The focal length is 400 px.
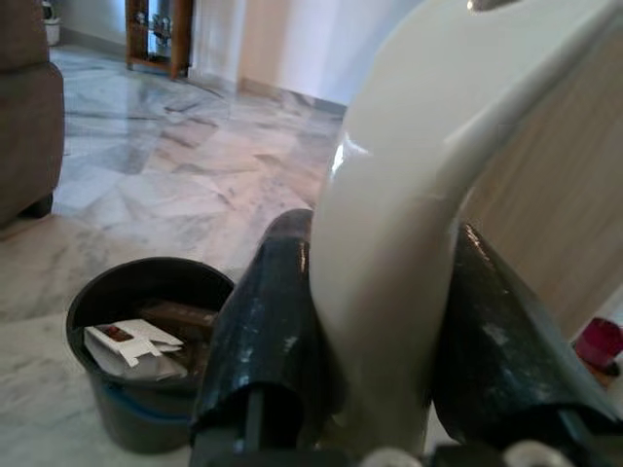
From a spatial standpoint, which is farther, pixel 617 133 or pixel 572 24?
pixel 617 133

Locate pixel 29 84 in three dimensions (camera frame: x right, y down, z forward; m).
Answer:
(-0.650, -0.332, 0.911)

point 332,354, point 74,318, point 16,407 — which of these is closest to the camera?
point 332,354

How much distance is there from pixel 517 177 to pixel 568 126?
0.458ft

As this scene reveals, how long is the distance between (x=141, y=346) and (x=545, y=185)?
0.886 meters

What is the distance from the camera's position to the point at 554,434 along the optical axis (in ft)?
0.244

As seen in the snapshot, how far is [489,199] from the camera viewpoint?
91.9 centimetres

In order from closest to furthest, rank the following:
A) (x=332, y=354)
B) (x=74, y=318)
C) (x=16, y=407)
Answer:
(x=332, y=354) < (x=74, y=318) < (x=16, y=407)

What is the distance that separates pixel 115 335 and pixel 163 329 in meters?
0.112

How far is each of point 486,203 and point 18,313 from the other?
3.641 feet

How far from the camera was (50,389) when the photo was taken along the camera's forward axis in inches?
31.90

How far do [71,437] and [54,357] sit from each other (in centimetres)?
17.9

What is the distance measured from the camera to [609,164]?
2.781 ft

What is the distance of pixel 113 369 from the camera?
0.589 m

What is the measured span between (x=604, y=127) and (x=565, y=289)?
16.26 inches

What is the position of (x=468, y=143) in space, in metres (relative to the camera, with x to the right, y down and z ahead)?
(0.031, -0.017, 0.078)

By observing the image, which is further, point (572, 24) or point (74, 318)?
point (74, 318)

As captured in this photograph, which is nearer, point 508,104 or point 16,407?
point 508,104

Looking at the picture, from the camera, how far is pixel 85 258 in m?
1.088

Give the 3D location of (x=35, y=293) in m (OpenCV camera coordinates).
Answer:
(-0.665, 0.159, 0.949)

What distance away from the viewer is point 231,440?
0.279 feet

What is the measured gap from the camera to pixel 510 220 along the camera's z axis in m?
0.936

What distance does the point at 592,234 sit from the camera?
0.921 metres
